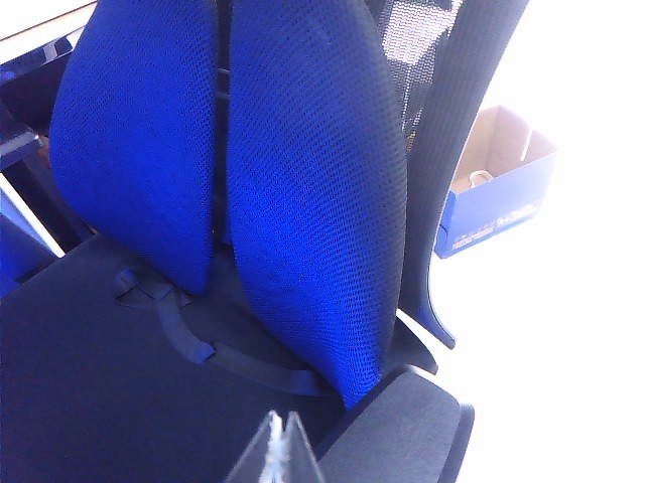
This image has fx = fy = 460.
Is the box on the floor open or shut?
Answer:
The box is open at the top.
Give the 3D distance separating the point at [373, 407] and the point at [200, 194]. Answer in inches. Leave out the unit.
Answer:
10.2
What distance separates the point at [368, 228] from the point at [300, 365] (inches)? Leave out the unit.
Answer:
9.9
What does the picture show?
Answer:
A black office chair with a two-part blue back cushion and a loose strap on its seat, with a box on the bright floor behind it.
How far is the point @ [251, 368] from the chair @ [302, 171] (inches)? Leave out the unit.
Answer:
10.3
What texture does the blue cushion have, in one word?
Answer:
Mesh
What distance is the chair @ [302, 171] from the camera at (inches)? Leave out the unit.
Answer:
12.2
